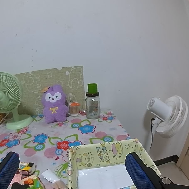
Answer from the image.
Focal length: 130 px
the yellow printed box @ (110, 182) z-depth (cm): 28.8
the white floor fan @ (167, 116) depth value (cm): 71.9
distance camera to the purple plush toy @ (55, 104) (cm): 66.5
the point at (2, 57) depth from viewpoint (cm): 64.3
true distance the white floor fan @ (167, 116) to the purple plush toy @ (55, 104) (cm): 68.4
